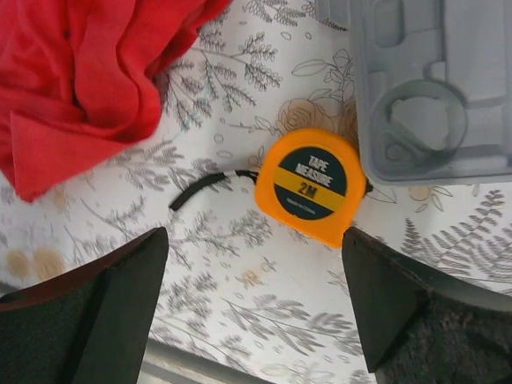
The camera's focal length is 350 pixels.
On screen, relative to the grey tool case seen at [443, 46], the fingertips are lower.
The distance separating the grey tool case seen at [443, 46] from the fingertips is 126 millimetres.
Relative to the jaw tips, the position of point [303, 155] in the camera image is higher.
